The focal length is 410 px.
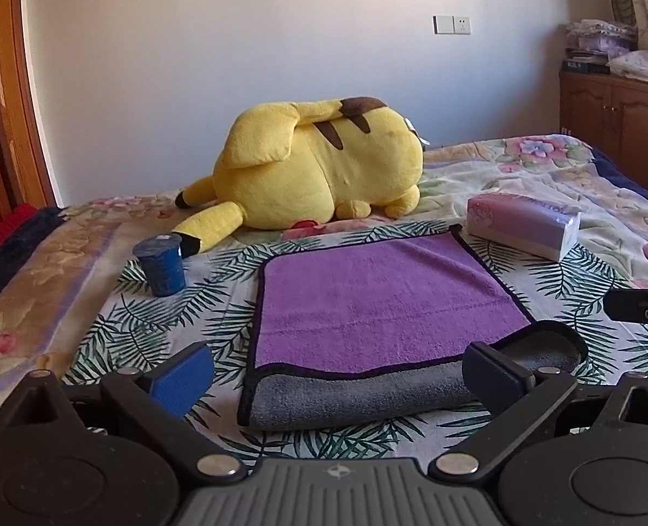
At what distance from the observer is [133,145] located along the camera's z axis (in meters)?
1.545

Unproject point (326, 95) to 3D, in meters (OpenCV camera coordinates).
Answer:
(0.005, -0.677, 1.541)

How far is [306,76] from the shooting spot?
1.496m

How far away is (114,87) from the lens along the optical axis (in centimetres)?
141.3

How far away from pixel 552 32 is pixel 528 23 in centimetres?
14.3

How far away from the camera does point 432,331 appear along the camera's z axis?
1.216 feet

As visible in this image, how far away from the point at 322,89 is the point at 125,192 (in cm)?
96.4

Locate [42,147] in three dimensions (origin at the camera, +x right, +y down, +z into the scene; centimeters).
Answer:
(-126.1, -50.2, 143.1)

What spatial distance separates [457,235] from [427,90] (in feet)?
4.111

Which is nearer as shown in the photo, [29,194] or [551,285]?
[551,285]

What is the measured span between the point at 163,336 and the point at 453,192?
0.602m

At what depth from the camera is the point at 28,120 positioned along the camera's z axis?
51.90 inches

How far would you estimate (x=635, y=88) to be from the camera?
107.0 centimetres

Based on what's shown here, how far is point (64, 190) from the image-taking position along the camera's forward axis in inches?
62.44

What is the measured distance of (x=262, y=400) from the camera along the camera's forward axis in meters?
0.280

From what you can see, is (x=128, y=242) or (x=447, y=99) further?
(x=447, y=99)

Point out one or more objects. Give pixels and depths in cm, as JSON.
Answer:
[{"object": "blue cup", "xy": [161, 265], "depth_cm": 46.5}, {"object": "towel", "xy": [381, 306], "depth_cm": 41.5}, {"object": "tissue pack", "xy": [522, 225], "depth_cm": 48.1}, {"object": "palm-leaf sheet", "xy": [163, 328], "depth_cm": 42.4}, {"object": "bed", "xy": [625, 197], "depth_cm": 66.2}, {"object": "Pikachu plush", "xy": [321, 165], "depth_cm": 66.3}]
